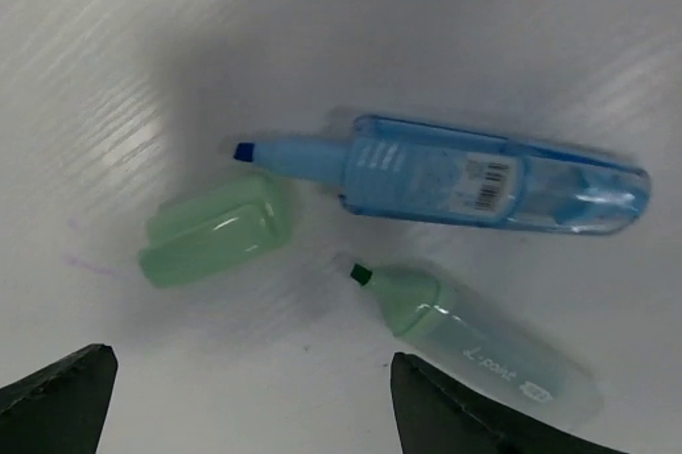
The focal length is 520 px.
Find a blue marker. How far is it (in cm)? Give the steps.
Pixel: (409, 170)
Opposite edges: (237, 147), (646, 204)
Apparent size = √((646 − 237)² + (204 − 147)²) = 413 px
Real size ≈ 11.3 cm
Distance = focal length × real size ÷ apparent size = 520 × 11.3 ÷ 413 = 14.2 cm
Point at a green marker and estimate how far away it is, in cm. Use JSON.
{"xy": [457, 331], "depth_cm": 16.5}
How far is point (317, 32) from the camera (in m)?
0.13
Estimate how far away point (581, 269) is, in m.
0.16
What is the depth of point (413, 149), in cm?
13.5
